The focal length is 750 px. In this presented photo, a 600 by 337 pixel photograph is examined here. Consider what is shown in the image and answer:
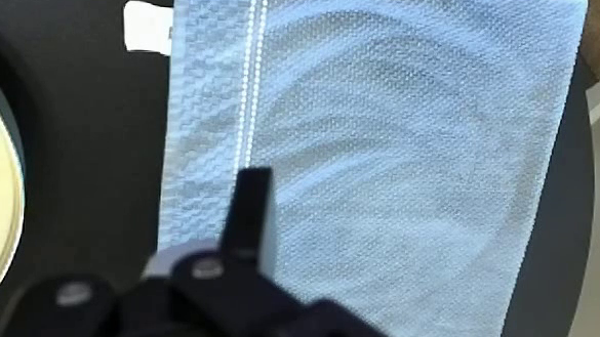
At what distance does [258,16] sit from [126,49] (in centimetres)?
9.9

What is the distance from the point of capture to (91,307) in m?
0.107

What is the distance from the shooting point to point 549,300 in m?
0.680

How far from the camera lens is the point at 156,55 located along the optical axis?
0.555m

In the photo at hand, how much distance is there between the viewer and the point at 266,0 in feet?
1.742

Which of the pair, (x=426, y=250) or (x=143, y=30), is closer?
(x=143, y=30)

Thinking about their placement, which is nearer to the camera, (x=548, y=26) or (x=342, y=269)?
(x=548, y=26)

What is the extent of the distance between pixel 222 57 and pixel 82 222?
0.562ft

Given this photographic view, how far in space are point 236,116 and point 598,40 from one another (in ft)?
3.282

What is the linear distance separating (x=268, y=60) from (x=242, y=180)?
411 millimetres

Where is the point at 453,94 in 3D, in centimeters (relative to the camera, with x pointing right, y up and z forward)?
(11.9, 5.7, 57.3)

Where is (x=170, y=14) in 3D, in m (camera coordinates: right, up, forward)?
(-0.093, 0.111, 0.543)

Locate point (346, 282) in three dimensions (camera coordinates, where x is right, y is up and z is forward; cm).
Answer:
(4.0, -9.7, 65.0)

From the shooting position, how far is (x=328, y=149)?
599 mm

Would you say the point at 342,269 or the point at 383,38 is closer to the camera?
the point at 383,38

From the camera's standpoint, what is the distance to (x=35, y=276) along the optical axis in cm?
60.3

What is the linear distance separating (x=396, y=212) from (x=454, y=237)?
0.056 metres

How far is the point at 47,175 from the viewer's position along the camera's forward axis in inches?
22.61

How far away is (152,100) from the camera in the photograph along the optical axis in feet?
1.863

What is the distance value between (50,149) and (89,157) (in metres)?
0.028

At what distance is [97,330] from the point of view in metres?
0.103
